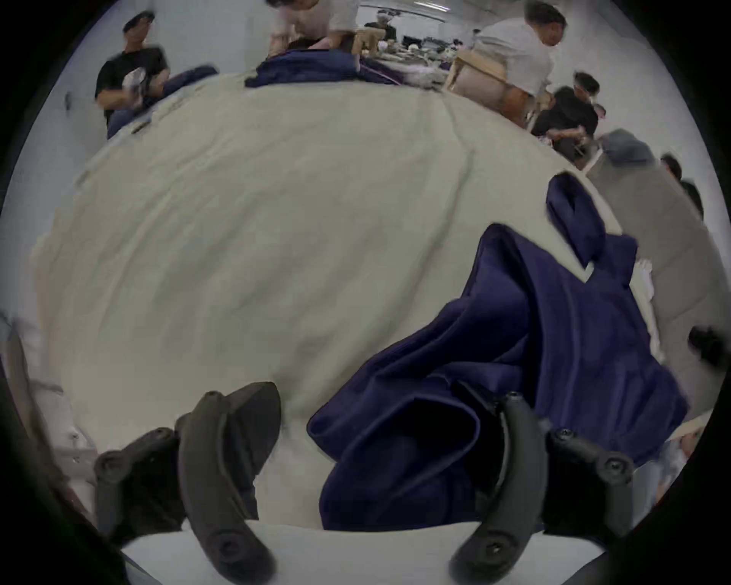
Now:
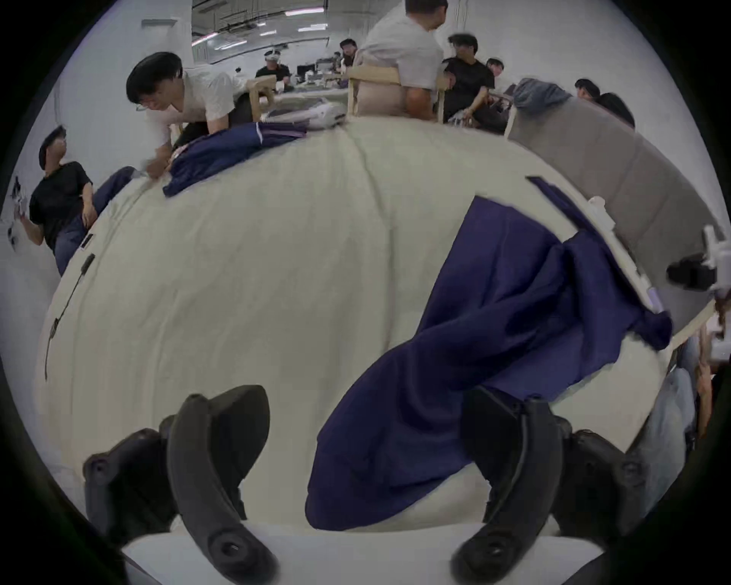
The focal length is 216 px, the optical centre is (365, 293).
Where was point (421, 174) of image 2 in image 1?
[501, 151]
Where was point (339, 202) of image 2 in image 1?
[418, 132]
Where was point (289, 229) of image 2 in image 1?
[362, 130]
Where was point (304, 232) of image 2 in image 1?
[376, 136]
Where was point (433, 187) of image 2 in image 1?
[510, 164]
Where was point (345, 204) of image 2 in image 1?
[423, 135]
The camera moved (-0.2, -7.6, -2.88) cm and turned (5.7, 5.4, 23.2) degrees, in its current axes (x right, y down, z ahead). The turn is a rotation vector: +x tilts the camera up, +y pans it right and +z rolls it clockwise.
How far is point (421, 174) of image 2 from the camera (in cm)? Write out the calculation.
In image 1: (501, 151)
Lens distortion: too large to triangulate
Estimated depth ≈ 36.4 cm
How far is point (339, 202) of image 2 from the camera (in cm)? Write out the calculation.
In image 1: (418, 132)
Lens distortion: too large to triangulate
Estimated depth ≈ 30.0 cm
